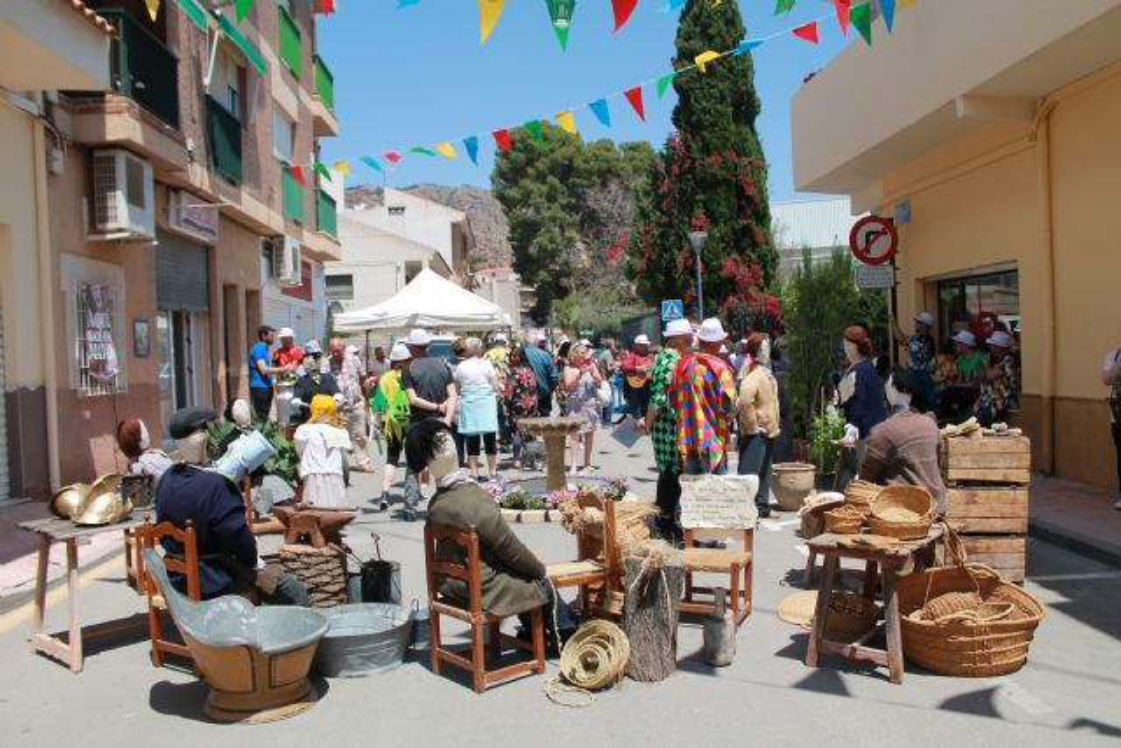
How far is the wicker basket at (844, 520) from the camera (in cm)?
574.2
